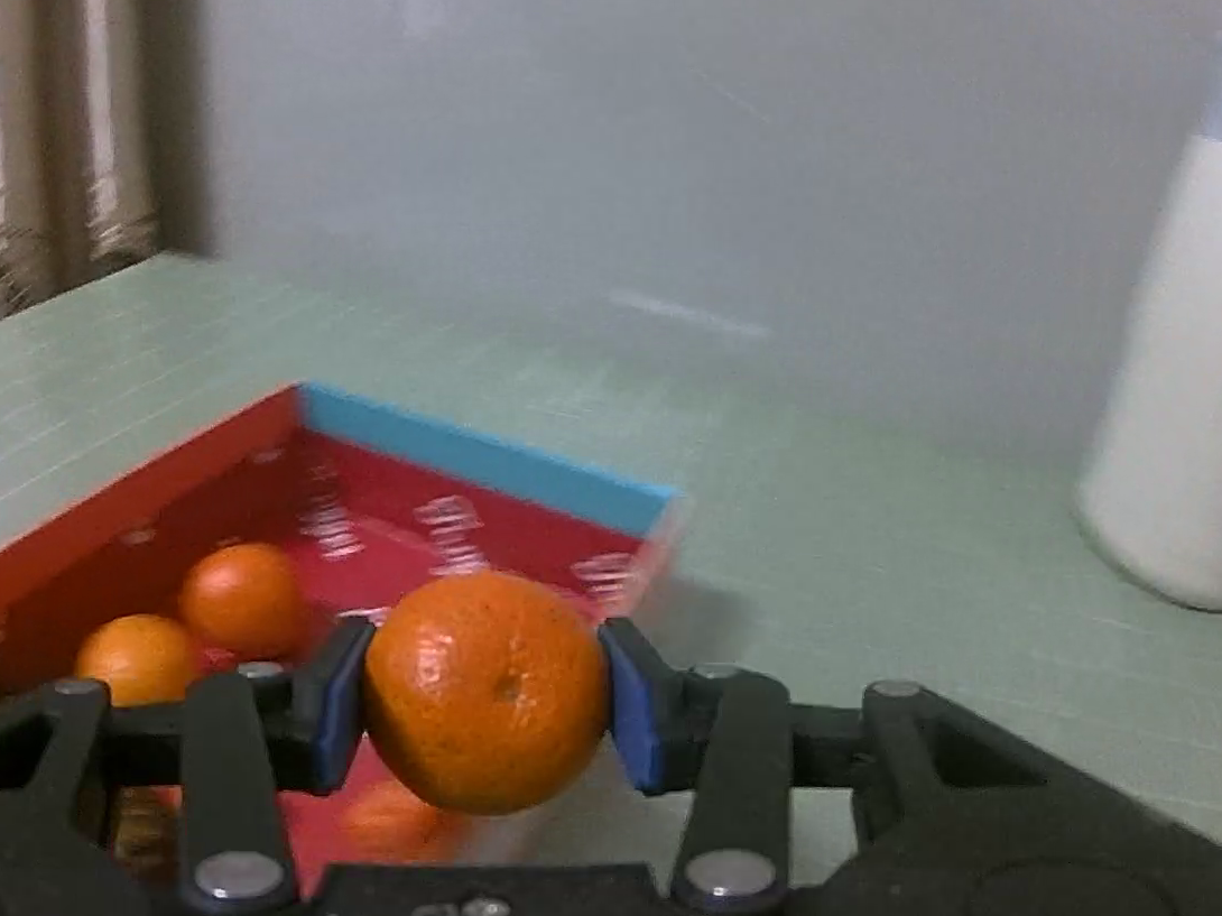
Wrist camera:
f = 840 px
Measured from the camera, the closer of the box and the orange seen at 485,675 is the orange.
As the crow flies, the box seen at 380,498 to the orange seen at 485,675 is 24 cm.
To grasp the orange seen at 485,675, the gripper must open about 3 cm.
